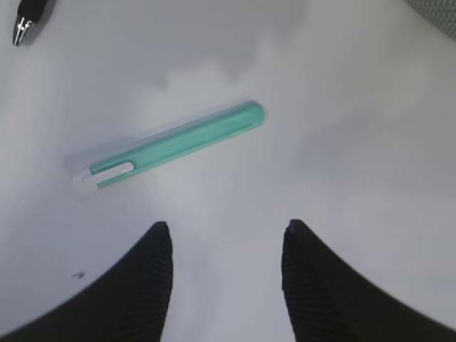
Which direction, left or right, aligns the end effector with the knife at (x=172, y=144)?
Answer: The knife at (x=172, y=144)? left.
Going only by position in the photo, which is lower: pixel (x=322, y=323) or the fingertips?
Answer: Pixel (x=322, y=323) is lower in the photo.
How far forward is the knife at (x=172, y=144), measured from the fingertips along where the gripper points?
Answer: The knife at (x=172, y=144): 109 mm.
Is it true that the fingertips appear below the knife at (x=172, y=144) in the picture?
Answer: Yes.
